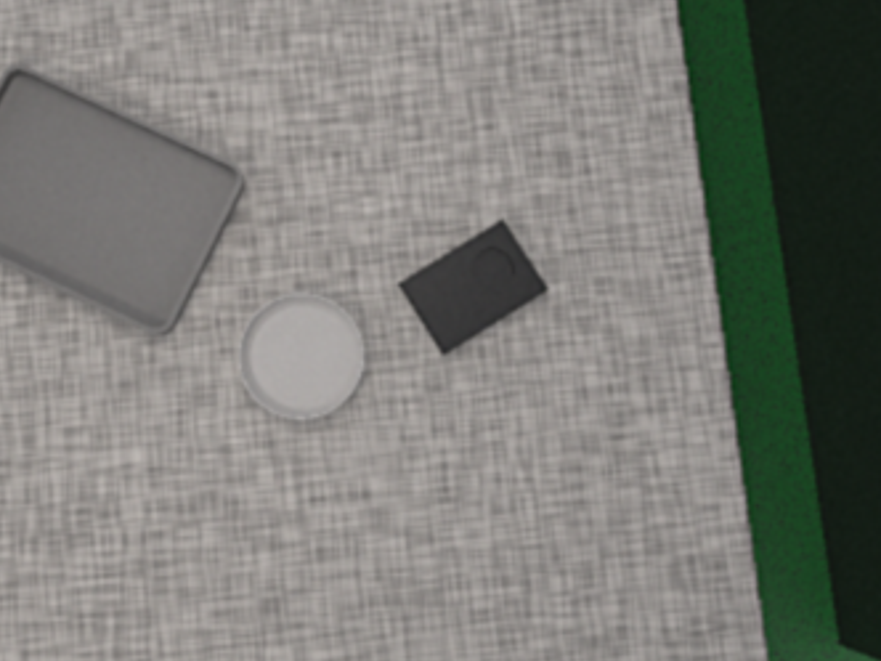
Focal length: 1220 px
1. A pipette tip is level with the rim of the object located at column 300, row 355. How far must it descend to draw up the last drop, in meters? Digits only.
0.008
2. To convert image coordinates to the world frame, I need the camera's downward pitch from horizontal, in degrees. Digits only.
83
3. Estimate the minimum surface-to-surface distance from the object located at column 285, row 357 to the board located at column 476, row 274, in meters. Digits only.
0.032
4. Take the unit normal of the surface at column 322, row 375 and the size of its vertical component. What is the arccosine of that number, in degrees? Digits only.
0
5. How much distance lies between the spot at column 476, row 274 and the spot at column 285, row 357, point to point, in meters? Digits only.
0.113
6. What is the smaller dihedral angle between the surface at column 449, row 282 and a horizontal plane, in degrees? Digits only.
0
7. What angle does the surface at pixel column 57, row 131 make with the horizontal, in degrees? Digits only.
0
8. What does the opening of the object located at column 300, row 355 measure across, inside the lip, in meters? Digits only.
0.065
